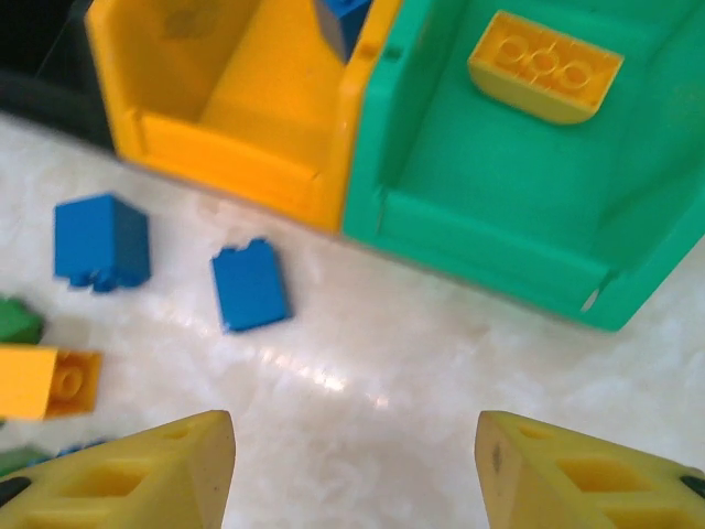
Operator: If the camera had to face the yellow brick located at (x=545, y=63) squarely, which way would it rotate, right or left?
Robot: right
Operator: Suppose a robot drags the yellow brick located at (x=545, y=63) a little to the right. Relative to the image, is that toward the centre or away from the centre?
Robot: away from the centre
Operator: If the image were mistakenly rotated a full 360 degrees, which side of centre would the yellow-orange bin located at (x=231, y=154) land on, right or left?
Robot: left
